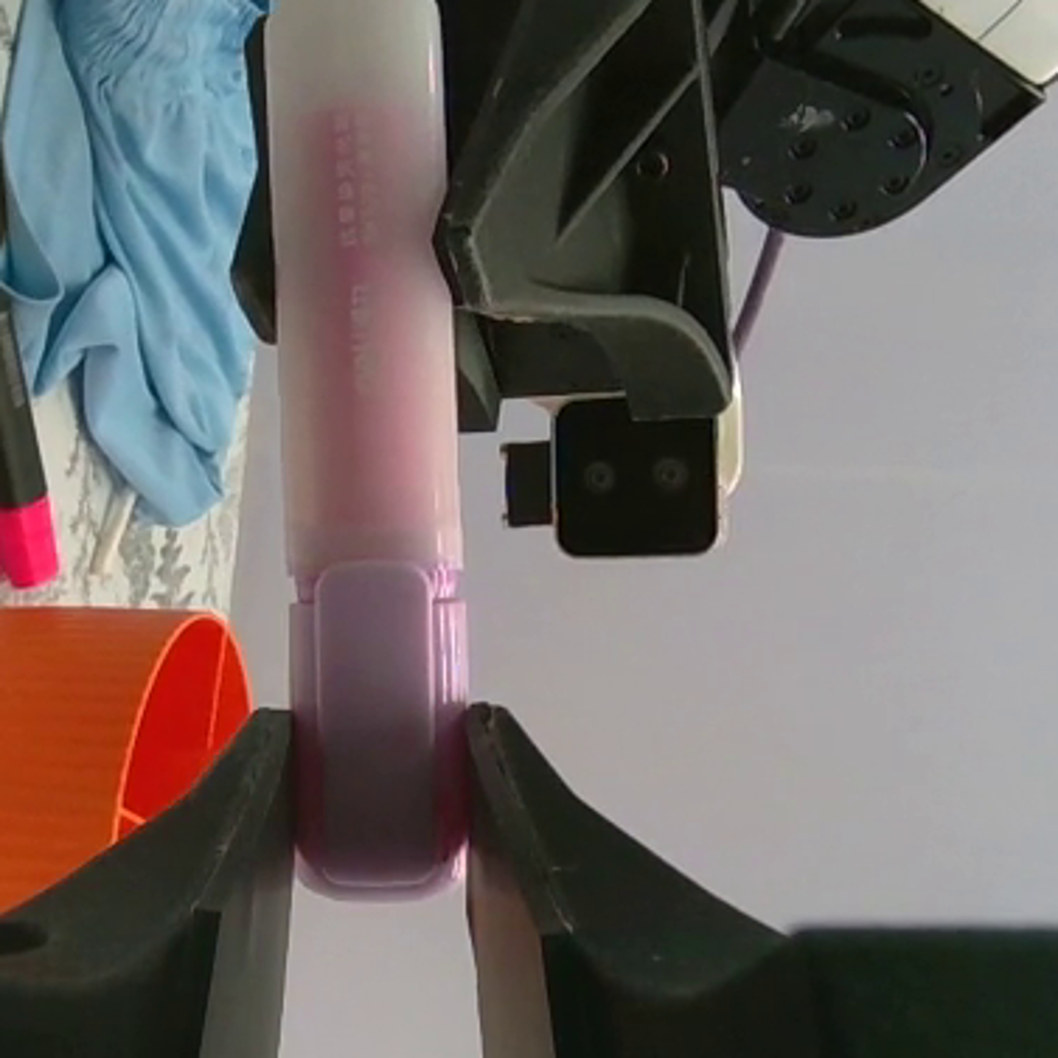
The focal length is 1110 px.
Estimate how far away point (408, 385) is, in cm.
14.8
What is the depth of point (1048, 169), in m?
0.75
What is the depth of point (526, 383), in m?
0.26
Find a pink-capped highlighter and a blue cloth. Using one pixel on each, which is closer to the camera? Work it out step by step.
Pink-capped highlighter: pixel (357, 152), depth ≈ 14.0 cm
Blue cloth: pixel (127, 141), depth ≈ 45.9 cm
Depths: 14.0 < 45.9
Closer to the camera: pink-capped highlighter
